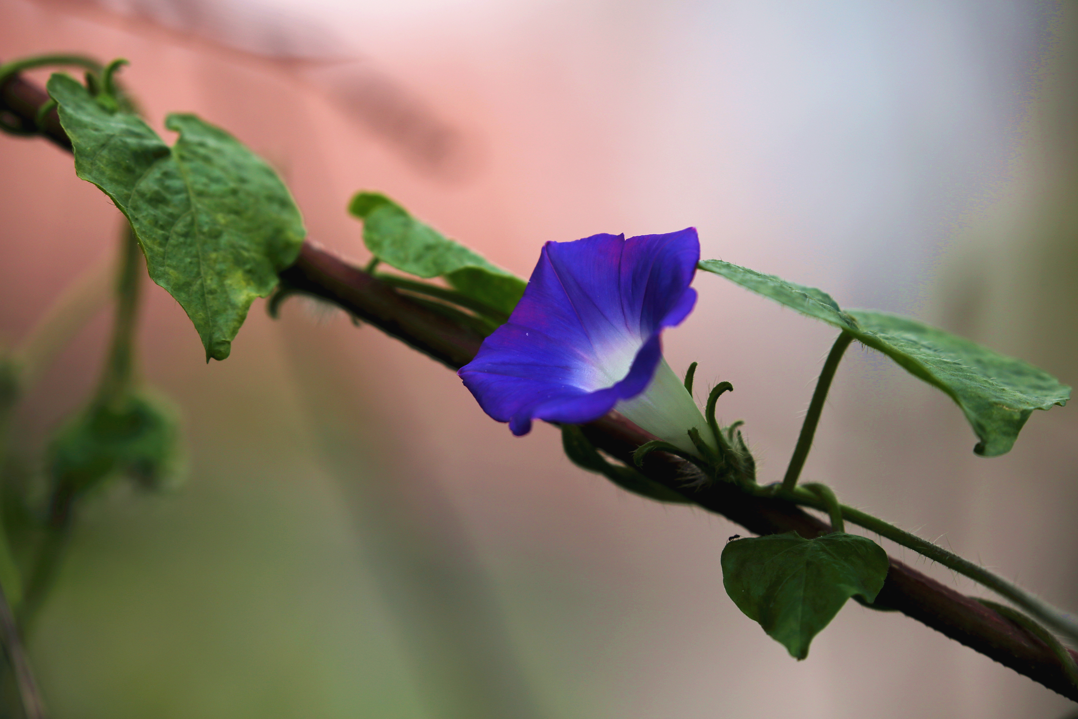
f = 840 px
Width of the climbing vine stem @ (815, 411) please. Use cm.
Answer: 0.2 cm.
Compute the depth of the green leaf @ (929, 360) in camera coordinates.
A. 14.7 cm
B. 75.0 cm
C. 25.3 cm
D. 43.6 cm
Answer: A. 14.7 cm
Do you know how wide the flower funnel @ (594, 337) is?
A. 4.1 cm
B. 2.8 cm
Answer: A. 4.1 cm
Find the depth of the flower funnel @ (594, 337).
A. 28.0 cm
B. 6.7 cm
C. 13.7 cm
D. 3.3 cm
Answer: C. 13.7 cm
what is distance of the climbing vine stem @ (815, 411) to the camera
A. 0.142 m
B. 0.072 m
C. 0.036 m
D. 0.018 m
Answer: A. 0.142 m
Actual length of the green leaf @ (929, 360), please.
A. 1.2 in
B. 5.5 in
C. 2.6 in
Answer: C. 2.6 in
